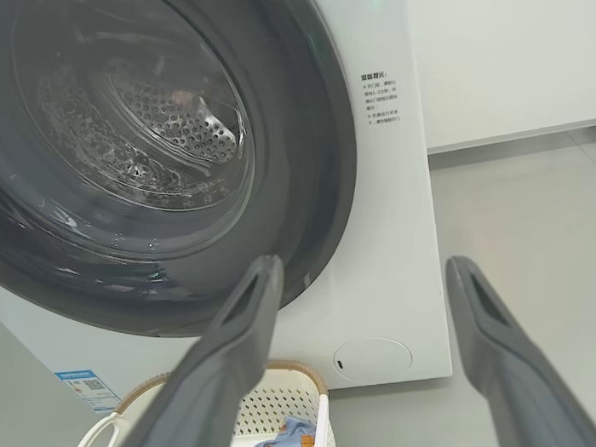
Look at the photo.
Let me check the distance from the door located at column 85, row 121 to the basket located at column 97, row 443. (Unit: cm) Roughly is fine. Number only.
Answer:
39
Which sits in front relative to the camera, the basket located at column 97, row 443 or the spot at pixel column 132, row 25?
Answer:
spot at pixel column 132, row 25
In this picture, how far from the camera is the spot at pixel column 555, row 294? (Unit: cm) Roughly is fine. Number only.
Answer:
68
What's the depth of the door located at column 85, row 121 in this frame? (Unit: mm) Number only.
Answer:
475
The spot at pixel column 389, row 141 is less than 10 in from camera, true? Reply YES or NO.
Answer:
NO
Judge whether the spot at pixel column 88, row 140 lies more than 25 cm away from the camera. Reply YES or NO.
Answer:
YES
